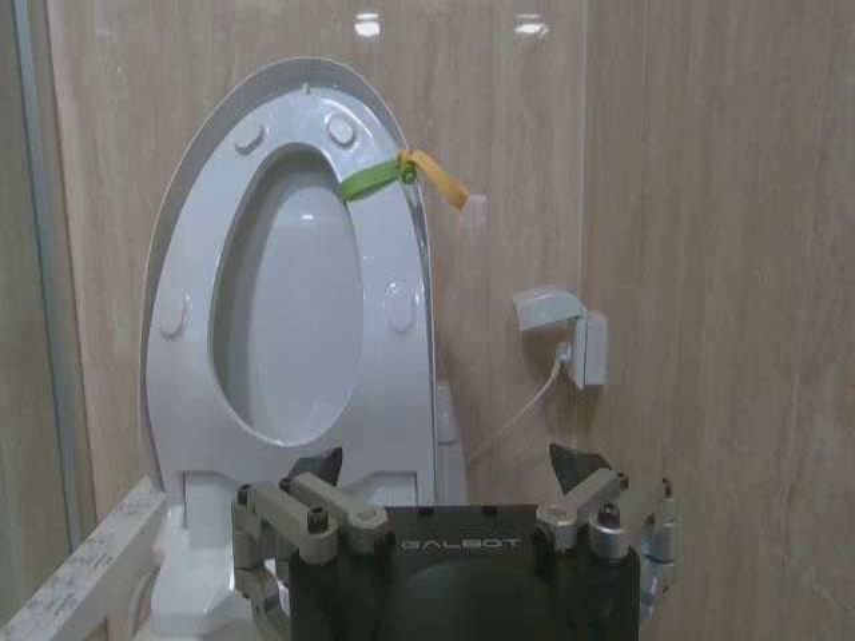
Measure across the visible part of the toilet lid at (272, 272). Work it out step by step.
Actual size ≈ 36.9 cm
Edge pixels: (145, 277), (427, 268)
Size in the image = √((427 - 145)² + (277 - 268)²) = 282 px
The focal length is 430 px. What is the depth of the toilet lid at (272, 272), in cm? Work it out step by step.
Depth = focal length × actual size / size in the image = 430 × 36.9 / 282 = 56.3 cm
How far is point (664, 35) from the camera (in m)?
0.56
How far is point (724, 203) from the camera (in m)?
0.44
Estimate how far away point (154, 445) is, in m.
0.57
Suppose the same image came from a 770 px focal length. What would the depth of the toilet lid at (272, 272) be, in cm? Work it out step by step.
Depth = focal length × actual size / size in the image = 770 × 36.9 / 282 = 100.8 cm
